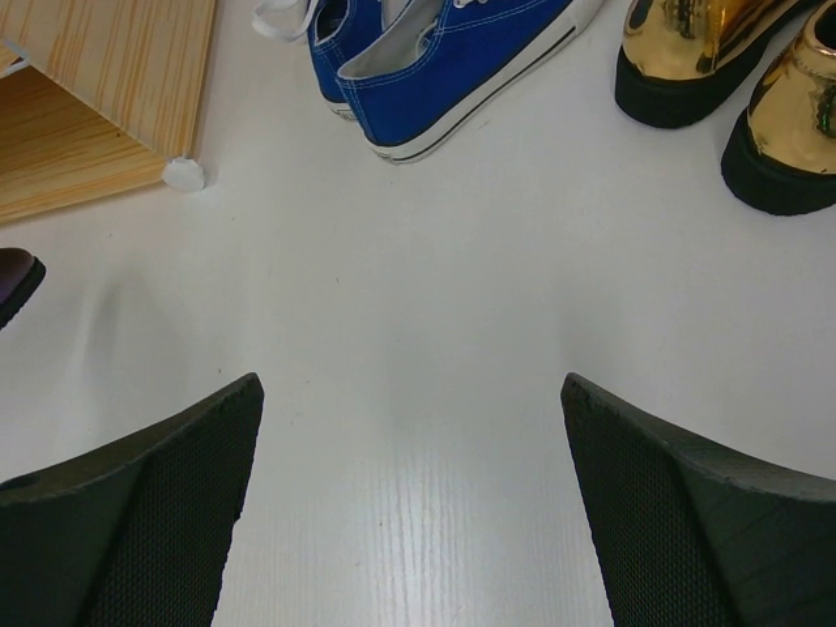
Exchanging the blue sneaker at pixel (448, 55) with the shiny gold black-soled shoe at pixel (689, 51), does the shiny gold black-soled shoe at pixel (689, 51) travel toward the image's left or right side?
left
Would pulling the shiny gold black-soled shoe at pixel (689, 51) toward the blue sneaker at pixel (448, 55) mean dragging it to the left in the image?
yes
Would the purple shoe at pixel (21, 271) be left of centre in a horizontally flipped copy of this image?
no
If you convert top-origin pixel y to y-up coordinates using y' = height - y, which has the smaller y', the purple shoe at pixel (21, 271) or the blue sneaker at pixel (448, 55)?
the purple shoe
If the photo is rotated 90 degrees clockwise, which ends up farther left: the shiny gold black-soled shoe at pixel (689, 51) or the purple shoe at pixel (21, 271)?
the purple shoe
